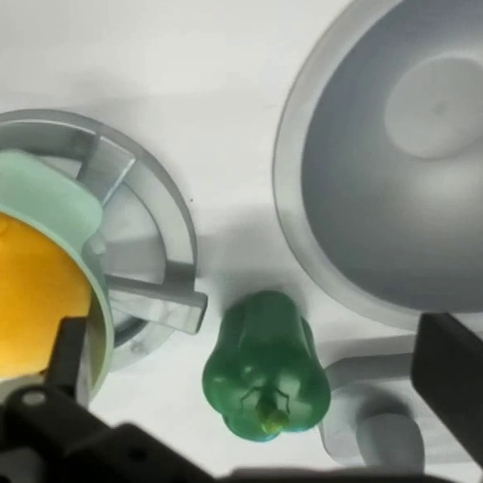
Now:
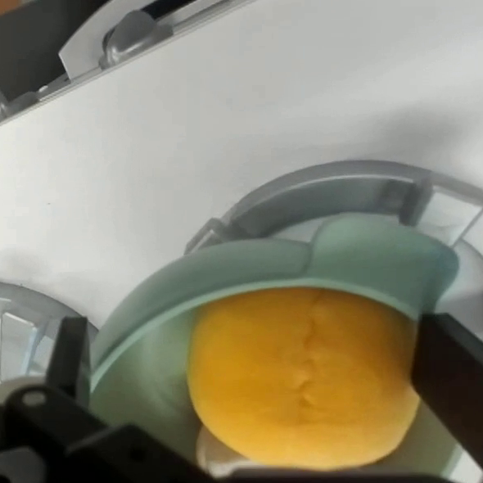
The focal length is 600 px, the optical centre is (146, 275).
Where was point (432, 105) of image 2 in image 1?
[115, 74]
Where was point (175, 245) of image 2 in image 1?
out of view
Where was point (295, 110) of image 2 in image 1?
[7, 56]
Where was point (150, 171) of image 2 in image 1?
out of view
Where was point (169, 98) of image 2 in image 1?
out of view
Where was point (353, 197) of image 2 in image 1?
[49, 141]
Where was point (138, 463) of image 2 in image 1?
on the gripper
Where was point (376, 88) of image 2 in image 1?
[72, 51]
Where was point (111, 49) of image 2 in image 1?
out of view
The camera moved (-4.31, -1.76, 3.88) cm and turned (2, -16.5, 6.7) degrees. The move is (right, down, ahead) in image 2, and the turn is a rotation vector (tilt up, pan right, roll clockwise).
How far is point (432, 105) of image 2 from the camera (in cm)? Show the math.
Same point in image 1: (115, 74)
Lens distortion: small
Corrected for the turn = (115, 74) rotated by (-2, 16.5, -6.7) degrees = (267, 88)
Disparity in x = 267 - 432 = -165 px
Pixels from centre = 267 - 146 = 121 px
Depth = (focal length × move right - pixels from centre × move ahead) / disparity = (600 × (-4.31) - 121 × 3.88) / (-165) = (-2586 - 469.48) / (-165) = -3055.48 / (-165) = 18.5 cm
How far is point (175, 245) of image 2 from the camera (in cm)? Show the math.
Same point in image 1: out of view, so can't triangulate
Depth by eye ≈ 23.9 cm
